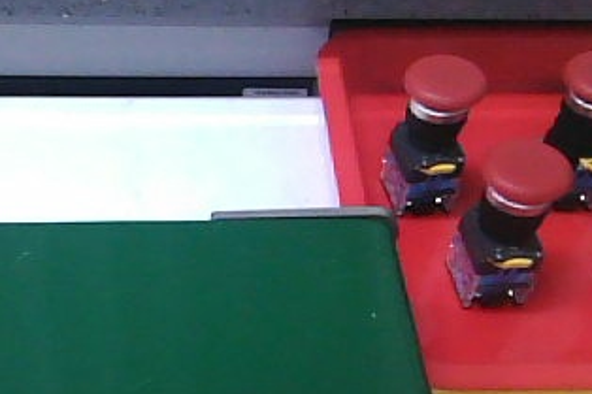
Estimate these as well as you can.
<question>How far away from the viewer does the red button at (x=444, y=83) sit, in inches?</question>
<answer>Roughly 17.0 inches from the viewpoint.</answer>
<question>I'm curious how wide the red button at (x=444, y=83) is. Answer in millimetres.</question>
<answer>roughly 37 millimetres</answer>
